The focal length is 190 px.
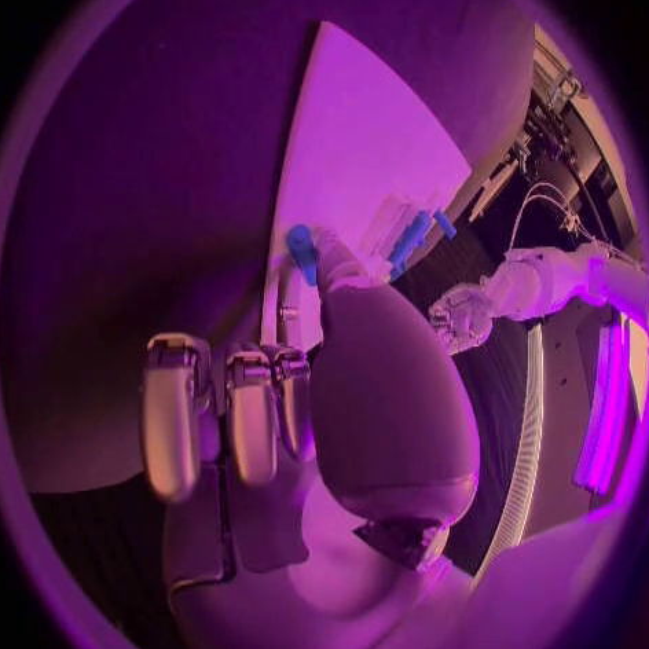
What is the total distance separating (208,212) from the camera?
62mm

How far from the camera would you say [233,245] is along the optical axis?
0.08m

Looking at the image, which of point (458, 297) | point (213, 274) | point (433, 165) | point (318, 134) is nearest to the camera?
point (318, 134)

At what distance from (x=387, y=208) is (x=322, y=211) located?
7.9 centimetres

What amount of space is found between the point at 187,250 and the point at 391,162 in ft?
0.44

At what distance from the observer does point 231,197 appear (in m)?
0.07

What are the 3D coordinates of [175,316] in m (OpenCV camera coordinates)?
(-0.083, -0.003, 0.082)

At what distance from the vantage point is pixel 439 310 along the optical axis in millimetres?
355

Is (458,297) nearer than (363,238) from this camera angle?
No

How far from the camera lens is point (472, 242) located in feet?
3.98

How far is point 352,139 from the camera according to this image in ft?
0.25

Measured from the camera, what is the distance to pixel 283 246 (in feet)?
0.36

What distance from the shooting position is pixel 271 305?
15.0 centimetres

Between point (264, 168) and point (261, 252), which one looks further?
point (261, 252)

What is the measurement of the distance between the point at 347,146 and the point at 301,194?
32 mm

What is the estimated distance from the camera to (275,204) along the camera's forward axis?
0.273 ft

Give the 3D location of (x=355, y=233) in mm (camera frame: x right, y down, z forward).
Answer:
(28, -66, 157)

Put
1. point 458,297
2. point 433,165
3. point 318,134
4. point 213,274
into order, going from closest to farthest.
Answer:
point 318,134 → point 213,274 → point 433,165 → point 458,297

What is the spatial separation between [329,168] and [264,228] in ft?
0.14

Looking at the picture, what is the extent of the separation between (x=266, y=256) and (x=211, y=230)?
0.04 metres

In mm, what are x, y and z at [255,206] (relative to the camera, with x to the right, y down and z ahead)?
(-32, -45, 77)

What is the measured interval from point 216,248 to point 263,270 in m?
0.04

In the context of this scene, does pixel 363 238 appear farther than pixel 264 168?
Yes
